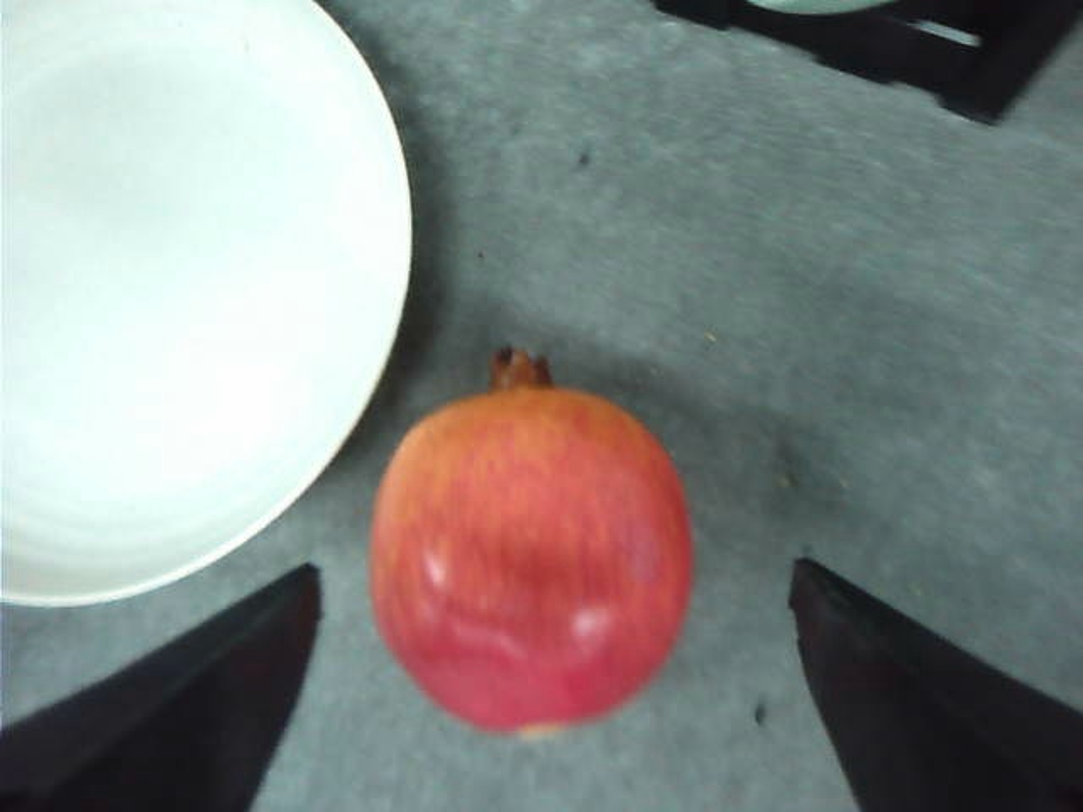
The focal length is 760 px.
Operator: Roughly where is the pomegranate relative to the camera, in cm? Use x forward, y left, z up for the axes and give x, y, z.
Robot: (15.0, 0.5, -2.9)
